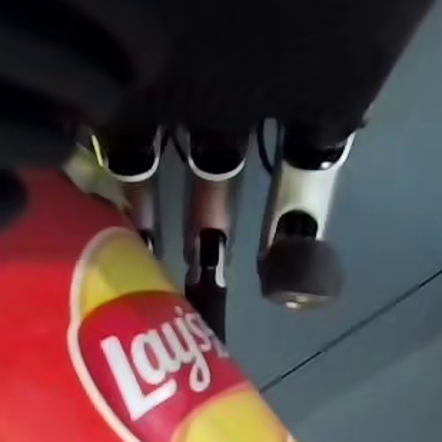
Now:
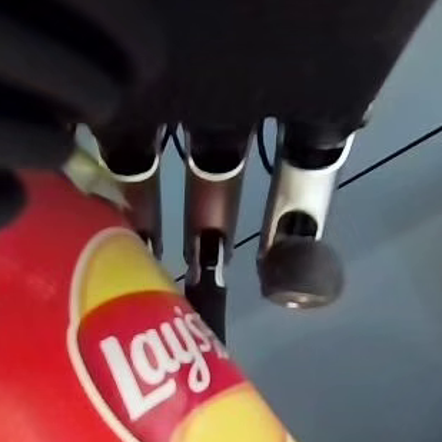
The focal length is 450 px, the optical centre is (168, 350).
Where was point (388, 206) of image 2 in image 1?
[418, 326]
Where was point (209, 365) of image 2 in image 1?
on the gripper
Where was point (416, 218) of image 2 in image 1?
out of view
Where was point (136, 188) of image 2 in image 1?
on the gripper
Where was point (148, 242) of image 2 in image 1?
on the gripper
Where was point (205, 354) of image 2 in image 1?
on the gripper
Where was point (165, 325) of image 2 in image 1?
on the gripper
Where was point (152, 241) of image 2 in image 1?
on the gripper
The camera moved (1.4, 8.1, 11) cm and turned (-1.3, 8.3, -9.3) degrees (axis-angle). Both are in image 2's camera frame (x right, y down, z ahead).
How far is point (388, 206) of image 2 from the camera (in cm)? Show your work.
Same point in image 1: (418, 326)
Lens distortion: small
With the camera's turn undone = (418, 326) rotated by (1.3, -8.3, 9.3) degrees = (340, 351)
Shift in y = 351 − 206 = 145 px
Pixels from centre = 351 − 350 = 1 px
Depth = (focal length × move down − pixels from centre × move ahead) / shift = (450 × 8.1 − 1 × 11) / 145 = (3645 − 11) / 145 = 3634 / 145 = 25.1 cm
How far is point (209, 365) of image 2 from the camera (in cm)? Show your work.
Same point in image 1: it moves with the camera, so can't triangulate
Depth ≈ 8.5 cm
